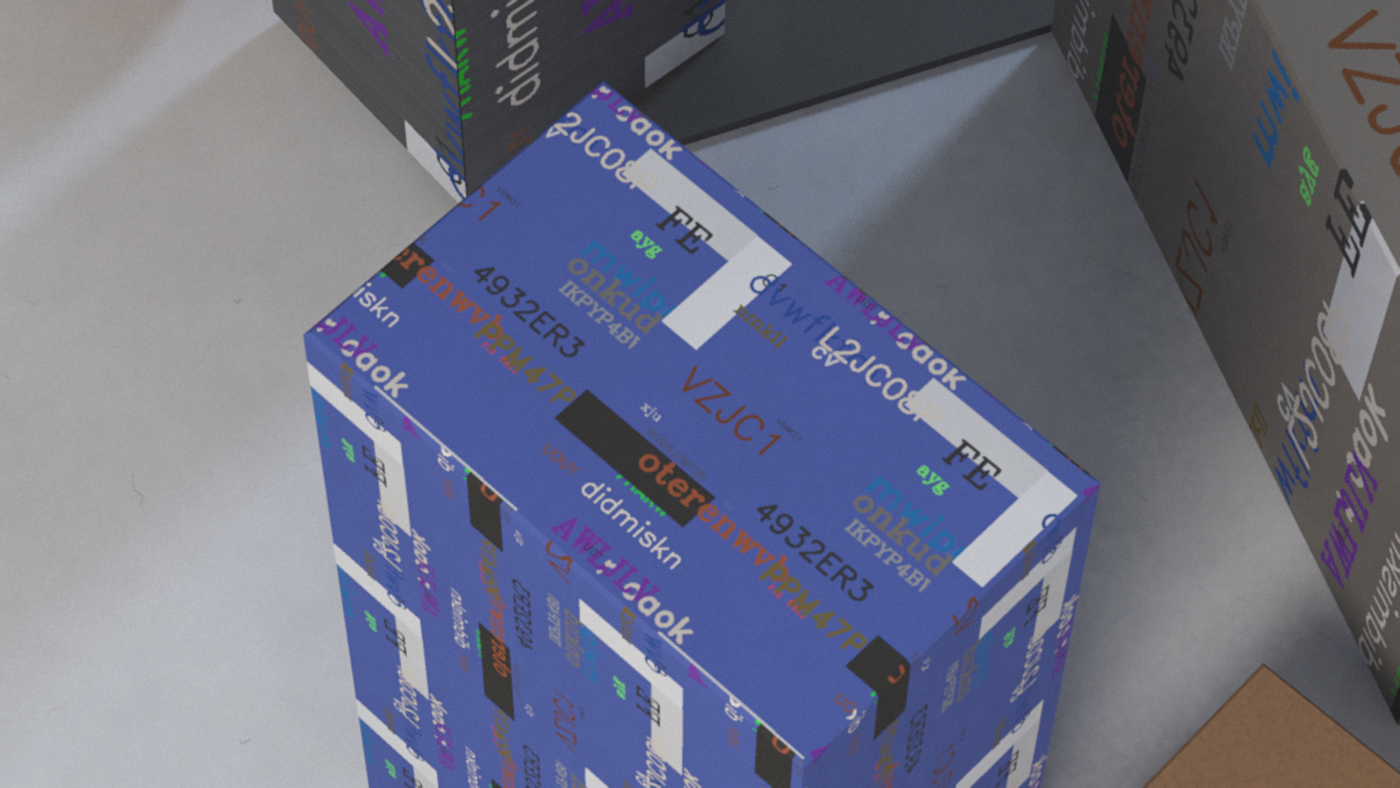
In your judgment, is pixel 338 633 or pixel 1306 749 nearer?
pixel 1306 749

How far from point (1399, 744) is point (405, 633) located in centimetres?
21.0

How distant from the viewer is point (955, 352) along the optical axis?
818 mm

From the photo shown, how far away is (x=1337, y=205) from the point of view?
28.46 inches

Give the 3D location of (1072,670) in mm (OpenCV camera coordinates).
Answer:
(72, 53, 783)

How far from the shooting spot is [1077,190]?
0.838 metres

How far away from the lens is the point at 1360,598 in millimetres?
775

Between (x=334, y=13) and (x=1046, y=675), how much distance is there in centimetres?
24.9

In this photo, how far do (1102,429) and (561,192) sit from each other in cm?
21.5

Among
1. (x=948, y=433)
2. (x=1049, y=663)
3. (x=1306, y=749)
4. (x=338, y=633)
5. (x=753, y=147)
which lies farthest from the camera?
(x=753, y=147)

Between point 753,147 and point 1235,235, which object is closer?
point 1235,235

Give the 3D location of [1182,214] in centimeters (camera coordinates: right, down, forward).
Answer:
(9.6, -3.6, 80.9)

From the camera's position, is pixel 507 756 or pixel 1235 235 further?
pixel 1235 235

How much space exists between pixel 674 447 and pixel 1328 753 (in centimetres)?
18.7

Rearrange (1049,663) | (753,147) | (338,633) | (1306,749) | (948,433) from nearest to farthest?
(948,433)
(1049,663)
(1306,749)
(338,633)
(753,147)

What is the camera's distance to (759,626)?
0.588m

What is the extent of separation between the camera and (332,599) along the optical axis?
789 mm

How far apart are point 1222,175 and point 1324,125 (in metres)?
0.060

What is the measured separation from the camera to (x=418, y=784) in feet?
2.388

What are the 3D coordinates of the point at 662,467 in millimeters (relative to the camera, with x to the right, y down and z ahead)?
(-6, 11, 601)

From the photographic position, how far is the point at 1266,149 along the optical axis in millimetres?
750

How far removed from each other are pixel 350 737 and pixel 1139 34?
20.6cm

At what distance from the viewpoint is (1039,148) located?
843 mm
